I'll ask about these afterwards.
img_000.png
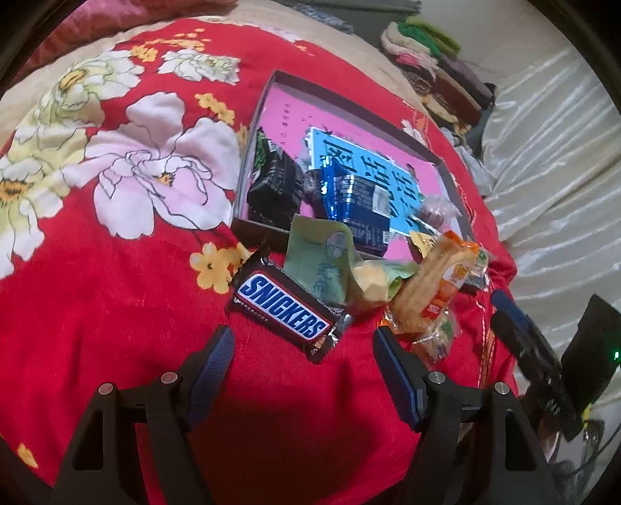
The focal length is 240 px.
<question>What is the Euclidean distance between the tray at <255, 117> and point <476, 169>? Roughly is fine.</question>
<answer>1541 millimeters.</answer>
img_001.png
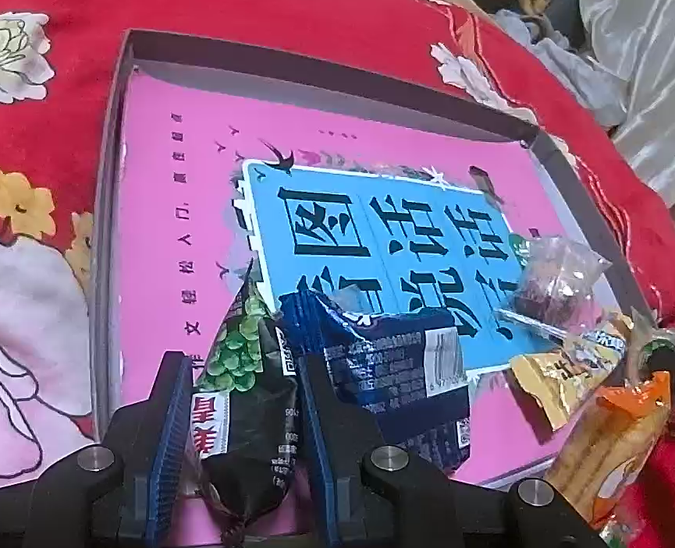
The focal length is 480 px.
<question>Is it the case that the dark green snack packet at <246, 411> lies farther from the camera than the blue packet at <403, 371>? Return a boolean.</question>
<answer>False</answer>
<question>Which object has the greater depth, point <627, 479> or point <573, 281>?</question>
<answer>Point <573, 281>.</answer>
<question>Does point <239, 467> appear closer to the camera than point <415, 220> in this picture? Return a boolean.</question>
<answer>True</answer>
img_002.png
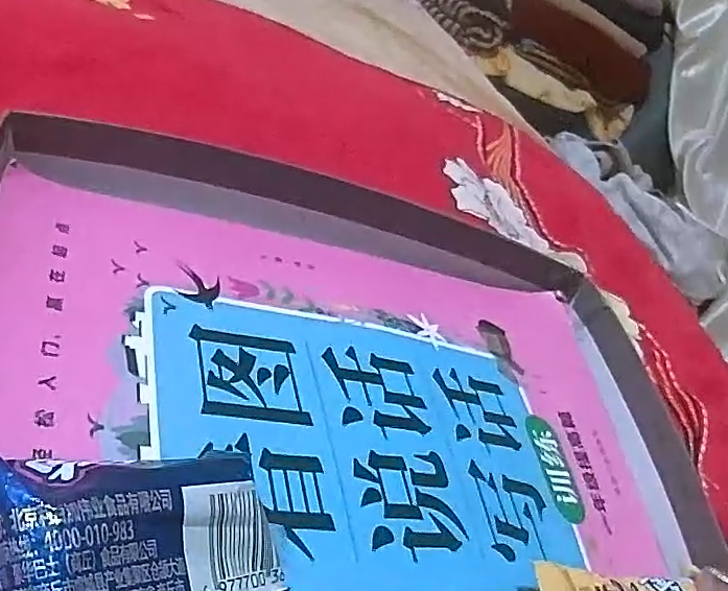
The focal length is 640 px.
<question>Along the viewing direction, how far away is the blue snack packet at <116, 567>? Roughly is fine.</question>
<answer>81 millimeters.</answer>
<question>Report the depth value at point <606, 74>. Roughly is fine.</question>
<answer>1723 millimeters.</answer>
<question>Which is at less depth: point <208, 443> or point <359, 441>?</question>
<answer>Point <208, 443>.</answer>
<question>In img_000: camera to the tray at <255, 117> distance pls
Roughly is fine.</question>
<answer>164 millimeters.</answer>
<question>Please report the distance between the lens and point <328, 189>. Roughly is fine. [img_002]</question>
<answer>283 millimeters.</answer>
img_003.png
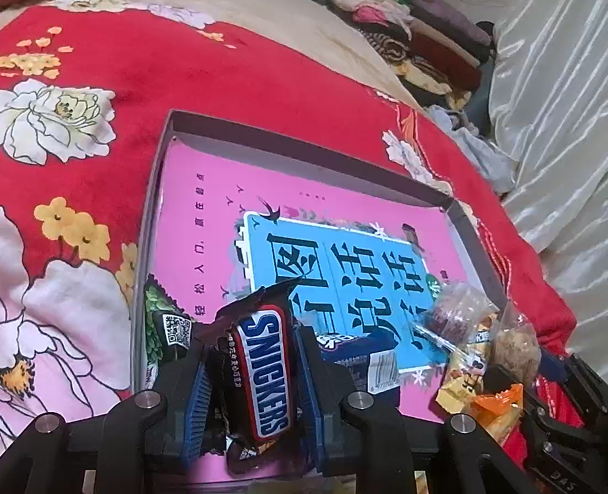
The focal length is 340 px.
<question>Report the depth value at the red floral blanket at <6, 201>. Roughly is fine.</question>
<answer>117 millimeters.</answer>
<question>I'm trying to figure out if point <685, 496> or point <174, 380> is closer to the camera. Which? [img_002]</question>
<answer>Point <174, 380>.</answer>
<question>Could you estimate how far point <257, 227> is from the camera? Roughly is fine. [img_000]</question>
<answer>127 millimeters.</answer>
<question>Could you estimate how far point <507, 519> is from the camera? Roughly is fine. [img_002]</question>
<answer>220 millimeters.</answer>
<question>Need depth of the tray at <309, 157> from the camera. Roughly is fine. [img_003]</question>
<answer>274 millimeters.</answer>
